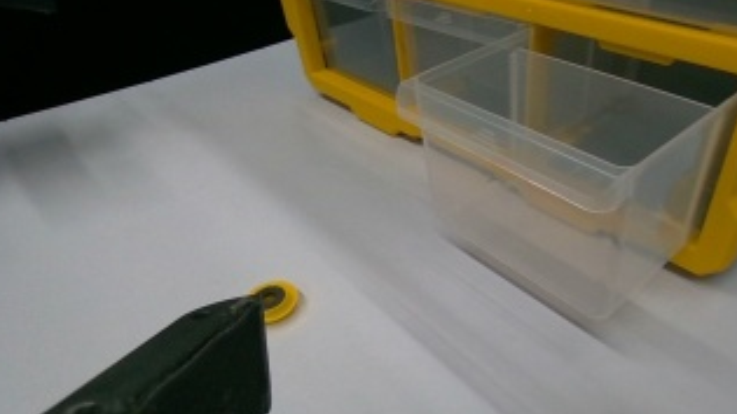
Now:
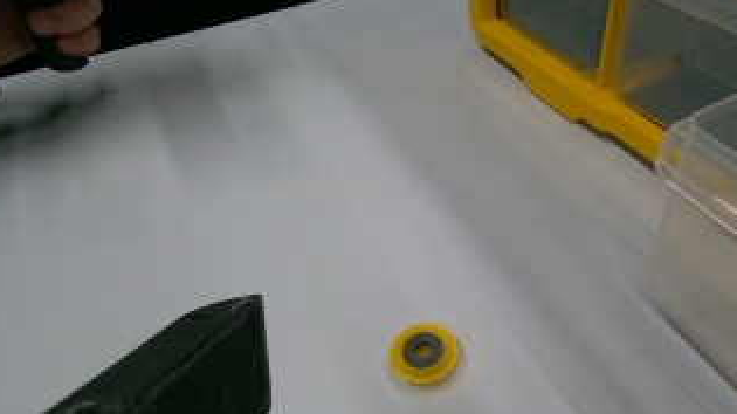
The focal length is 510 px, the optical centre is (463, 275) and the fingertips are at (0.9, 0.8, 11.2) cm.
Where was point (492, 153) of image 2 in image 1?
[328, 165]
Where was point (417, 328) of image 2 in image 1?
[265, 284]
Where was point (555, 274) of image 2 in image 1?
[378, 236]
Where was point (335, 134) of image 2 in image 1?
[191, 169]
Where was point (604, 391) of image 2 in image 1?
[417, 303]
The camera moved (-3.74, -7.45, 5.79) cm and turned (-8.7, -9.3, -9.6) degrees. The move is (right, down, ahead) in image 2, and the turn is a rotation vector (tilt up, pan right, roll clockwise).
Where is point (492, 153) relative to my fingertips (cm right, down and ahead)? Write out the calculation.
Match in image 1: (328, 165)
Lens distortion: small
Without the rotation = (328, 165) rotated by (8.7, 9.3, 9.6) degrees = (436, 70)
Parallax in y = 70 - 153 = -83 px
Pixels from centre = 70 - 275 = -205 px
Depth = (focal length · move down - pixels from centre · move ahead) / parallax = (510 · (-7.45) - (-205) · 5.79) / (-83) = (-3799.5 - (-1186.95)) / (-83) = -2612.55 / (-83) = 31.5 cm
Right of the camera = (x - centre x) · depth / focal length = (492 - 463) · 31.5 / 510 = 1.8 cm
Down from the camera = (y - centre y) · depth / focal length = (153 - 275) · 31.5 / 510 = -7.5 cm
From the fingertips = (right, down, depth) - fingertips = (1.8, -7.5, 31.5) - (0.9, 0.8, 11.2) = (0.9, -8.3, 20.3) cm
Between the fingers? no
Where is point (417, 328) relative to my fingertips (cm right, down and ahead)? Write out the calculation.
Match in image 1: (265, 284)
Lens distortion: small
Without the rotation = (265, 284) rotated by (8.7, 9.3, 9.6) degrees = (361, 182)
Parallax in y = 182 - 328 = -146 px
Pixels from centre = 182 - 275 = -93 px
Depth = (focal length · move down - pixels from centre · move ahead) / parallax = (510 · (-7.45) - (-93) · 5.79) / (-146) = (-3799.5 - (-538.47)) / (-146) = -3261.03 / (-146) = 22.3 cm
Right of the camera = (x - centre x) · depth / focal length = (417 - 463) · 22.3 / 510 = -2.0 cm
Down from the camera = (y - centre y) · depth / focal length = (328 - 275) · 22.3 / 510 = 2.3 cm
From the fingertips = (right, down, depth) - fingertips = (-2.0, 2.3, 22.3) - (0.9, 0.8, 11.2) = (-2.9, 1.5, 11.1) cm
Between the fingers? no
